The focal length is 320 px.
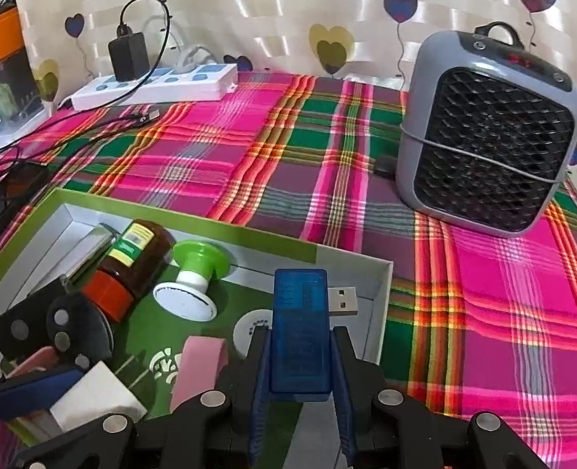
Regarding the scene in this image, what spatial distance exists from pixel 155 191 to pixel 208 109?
5.76 inches

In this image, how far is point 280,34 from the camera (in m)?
0.38

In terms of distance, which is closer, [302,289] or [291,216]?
[302,289]

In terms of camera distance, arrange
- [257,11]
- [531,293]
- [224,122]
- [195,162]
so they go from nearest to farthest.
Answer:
[531,293] → [195,162] → [224,122] → [257,11]

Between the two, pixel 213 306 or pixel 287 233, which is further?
pixel 287 233

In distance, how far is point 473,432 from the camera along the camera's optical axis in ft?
0.19

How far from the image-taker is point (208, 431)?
66 mm

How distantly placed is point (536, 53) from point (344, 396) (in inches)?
18.49

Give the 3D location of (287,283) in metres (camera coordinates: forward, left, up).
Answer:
(0.128, 0.001, -0.019)

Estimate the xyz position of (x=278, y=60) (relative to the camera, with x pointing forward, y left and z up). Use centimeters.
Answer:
(41.2, 1.5, 24.6)

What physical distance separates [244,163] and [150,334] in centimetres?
15.7

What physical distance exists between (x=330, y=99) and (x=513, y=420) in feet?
1.19

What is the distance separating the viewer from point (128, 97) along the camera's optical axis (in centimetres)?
36.9

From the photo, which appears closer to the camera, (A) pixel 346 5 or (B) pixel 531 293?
(B) pixel 531 293

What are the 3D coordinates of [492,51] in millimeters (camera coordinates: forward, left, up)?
(131, -111, 104)

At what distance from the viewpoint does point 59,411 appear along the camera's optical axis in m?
0.10

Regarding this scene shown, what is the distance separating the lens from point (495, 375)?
5.44 inches

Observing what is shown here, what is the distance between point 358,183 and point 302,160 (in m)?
0.06

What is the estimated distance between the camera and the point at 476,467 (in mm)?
50

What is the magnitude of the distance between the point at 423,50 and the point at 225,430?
0.672ft

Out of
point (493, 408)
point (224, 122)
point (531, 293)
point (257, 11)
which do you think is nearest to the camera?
point (493, 408)

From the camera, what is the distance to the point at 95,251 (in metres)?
0.19

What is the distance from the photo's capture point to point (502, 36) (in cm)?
16.2
